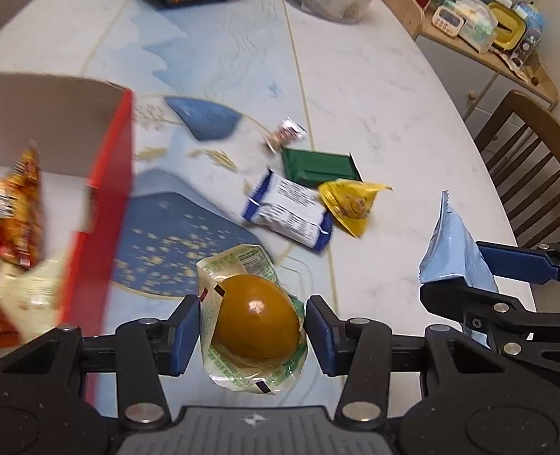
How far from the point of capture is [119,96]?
23.8 centimetres

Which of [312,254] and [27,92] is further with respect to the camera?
[312,254]

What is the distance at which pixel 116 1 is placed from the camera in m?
0.501

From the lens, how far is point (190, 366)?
0.823 feet

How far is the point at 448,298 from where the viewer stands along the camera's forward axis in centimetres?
16.8

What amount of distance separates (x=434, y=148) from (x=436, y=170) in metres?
0.048

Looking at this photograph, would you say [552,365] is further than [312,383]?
No

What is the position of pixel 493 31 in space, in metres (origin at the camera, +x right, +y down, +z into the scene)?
(0.594, -0.522, 0.782)

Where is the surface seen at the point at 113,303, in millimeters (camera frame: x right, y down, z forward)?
(-125, 59, 257)

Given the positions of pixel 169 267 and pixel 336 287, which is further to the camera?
pixel 336 287

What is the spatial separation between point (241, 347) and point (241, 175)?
250 mm

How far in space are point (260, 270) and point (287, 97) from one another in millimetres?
352

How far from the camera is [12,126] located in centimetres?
24.6

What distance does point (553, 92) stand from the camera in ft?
2.953

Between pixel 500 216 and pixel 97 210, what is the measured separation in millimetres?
509

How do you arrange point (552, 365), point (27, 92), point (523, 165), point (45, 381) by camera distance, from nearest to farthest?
point (45, 381), point (552, 365), point (27, 92), point (523, 165)

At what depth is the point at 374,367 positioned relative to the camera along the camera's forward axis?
7.9cm

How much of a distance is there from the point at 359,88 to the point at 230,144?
0.261 metres

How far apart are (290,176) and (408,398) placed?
24.2cm

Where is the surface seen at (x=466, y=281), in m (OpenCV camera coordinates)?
(0.097, 0.028, 0.173)

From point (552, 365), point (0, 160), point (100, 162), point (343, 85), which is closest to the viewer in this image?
point (552, 365)

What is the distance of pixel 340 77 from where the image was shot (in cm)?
53.3

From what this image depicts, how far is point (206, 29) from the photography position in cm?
51.1
